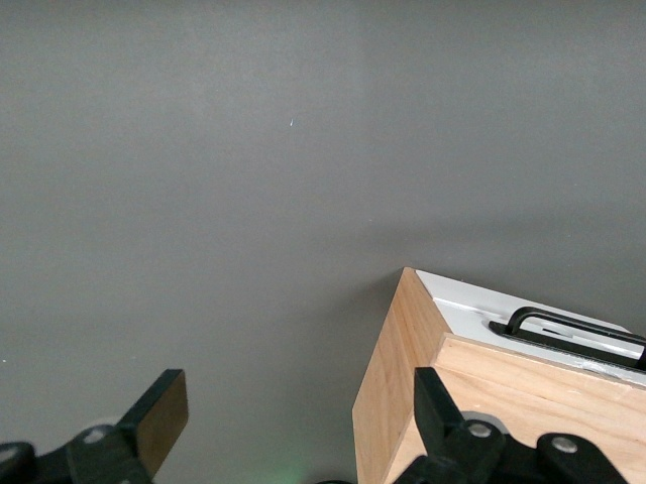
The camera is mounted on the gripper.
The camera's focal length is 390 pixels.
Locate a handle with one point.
<582, 325>
